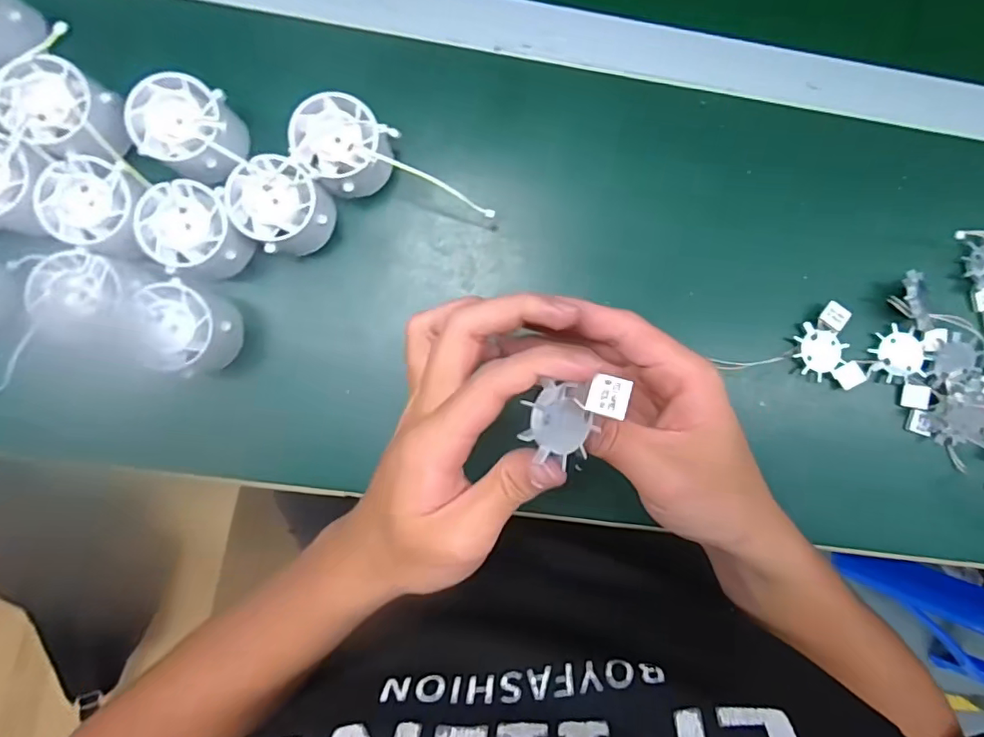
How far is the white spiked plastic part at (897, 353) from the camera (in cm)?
37.1
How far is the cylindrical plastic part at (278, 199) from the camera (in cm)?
32.3
